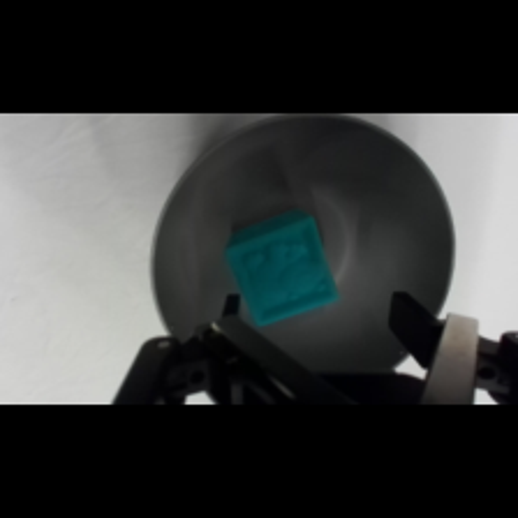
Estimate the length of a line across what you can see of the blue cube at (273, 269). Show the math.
Actual size ≈ 5.8 cm
Edge pixels: (235, 282), (325, 252)
Apparent size = sqrt((325 - 235)^2 + (282 - 252)^2) = 95 px
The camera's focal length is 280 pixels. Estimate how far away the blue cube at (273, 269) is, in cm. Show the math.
Distance = focal length * actual size / apparent size = 280 * 5.8 / 95 = 17.1 cm
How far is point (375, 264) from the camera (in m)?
0.21
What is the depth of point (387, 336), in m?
0.19
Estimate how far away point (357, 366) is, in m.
0.20
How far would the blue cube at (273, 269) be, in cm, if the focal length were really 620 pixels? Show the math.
Distance = focal length * actual size / apparent size = 620 * 5.8 / 95 = 37.9 cm
